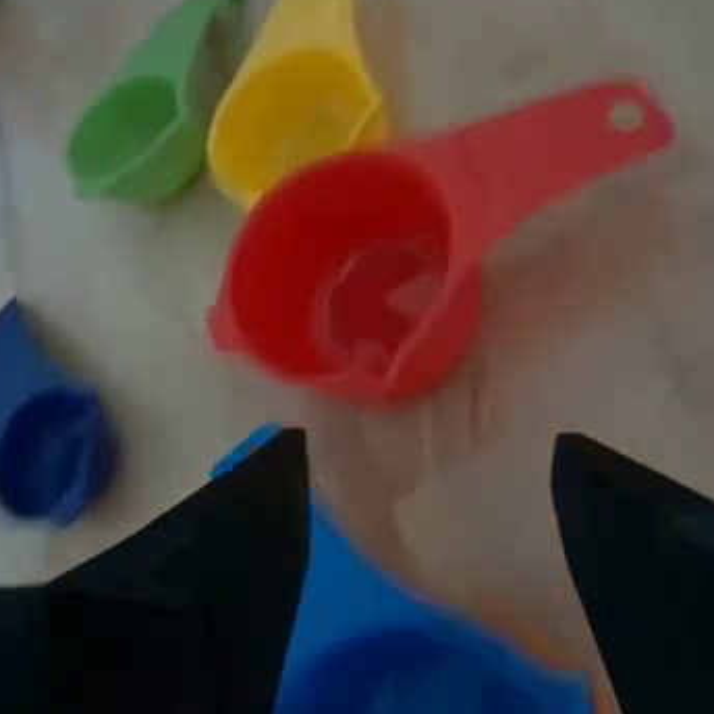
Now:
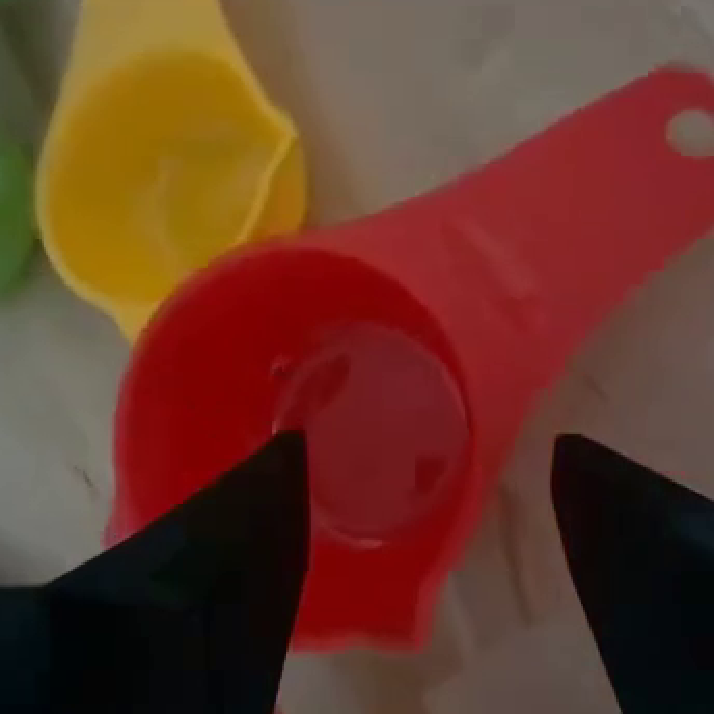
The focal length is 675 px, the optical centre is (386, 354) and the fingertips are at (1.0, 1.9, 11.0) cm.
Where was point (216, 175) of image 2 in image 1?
[328, 137]
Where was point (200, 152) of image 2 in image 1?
[321, 121]
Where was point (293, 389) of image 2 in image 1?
[346, 269]
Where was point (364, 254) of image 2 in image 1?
[406, 158]
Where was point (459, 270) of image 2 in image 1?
[457, 177]
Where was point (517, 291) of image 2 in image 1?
[493, 189]
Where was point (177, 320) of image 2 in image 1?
[279, 201]
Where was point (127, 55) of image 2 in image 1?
[286, 49]
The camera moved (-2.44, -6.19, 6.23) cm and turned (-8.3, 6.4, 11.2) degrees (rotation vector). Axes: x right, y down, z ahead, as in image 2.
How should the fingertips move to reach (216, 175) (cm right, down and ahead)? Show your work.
In image 1: (328, 137)
Lens distortion: small
Corrected for the turn = (328, 137) rotated by (8.3, -6.4, -11.2) degrees = (191, 43)
Shift in y = 43 - 175 = -132 px
Pixels from centre = 43 - 354 = -311 px
Depth = (focal length · move down - pixels from centre · move ahead) / shift = (675 · (-6.19) - (-311) · 6.23) / (-132) = (-4178.25 - (-1937.53)) / (-132) = -2240.72 / (-132) = 17.0 cm
Right of the camera = (x - centre x) · depth / focal length = (216 - 386) · 17.0 / 675 = -4.3 cm
Down from the camera = (y - centre y) · depth / focal length = (175 - 354) · 17.0 / 675 = -4.5 cm
From the fingertips = (right, down, depth) - fingertips = (-4.3, -4.5, 17.0) - (1.0, 1.9, 11.0) = (-5.3, -6.4, 6.0) cm
Between the fingers? no
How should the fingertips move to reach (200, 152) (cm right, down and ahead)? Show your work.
In image 1: (321, 121)
Lens distortion: small
Corrected for the turn = (321, 121) rotated by (8.3, -6.4, -11.2) degrees = (179, 26)
Shift in y = 26 - 152 = -126 px
Pixels from centre = 26 - 354 = -328 px
Depth = (focal length · move down - pixels from centre · move ahead) / shift = (675 · (-6.19) - (-328) · 6.23) / (-126) = (-4178.25 - (-2043.44)) / (-126) = -2134.81 / (-126) = 16.9 cm
Right of the camera = (x - centre x) · depth / focal length = (200 - 386) · 16.9 / 675 = -4.7 cm
Down from the camera = (y - centre y) · depth / focal length = (152 - 354) · 16.9 / 675 = -5.1 cm
From the fingertips = (right, down, depth) - fingertips = (-4.7, -5.1, 16.9) - (1.0, 1.9, 11.0) = (-5.7, -7.0, 5.9) cm
Between the fingers? no
